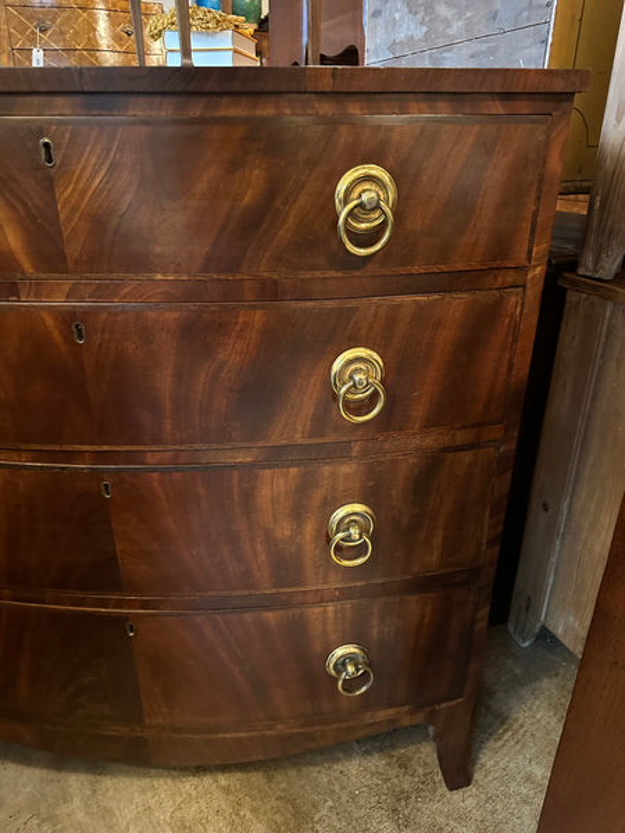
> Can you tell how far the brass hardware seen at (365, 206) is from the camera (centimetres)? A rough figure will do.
~75 centimetres
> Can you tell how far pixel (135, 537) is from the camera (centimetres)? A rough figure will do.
~90 centimetres
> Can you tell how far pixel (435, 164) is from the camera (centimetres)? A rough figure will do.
~77 centimetres
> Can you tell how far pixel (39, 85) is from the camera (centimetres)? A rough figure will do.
~72 centimetres
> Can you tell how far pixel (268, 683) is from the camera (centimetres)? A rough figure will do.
~99 centimetres
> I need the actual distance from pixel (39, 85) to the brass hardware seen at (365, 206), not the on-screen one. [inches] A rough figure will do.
~12 inches
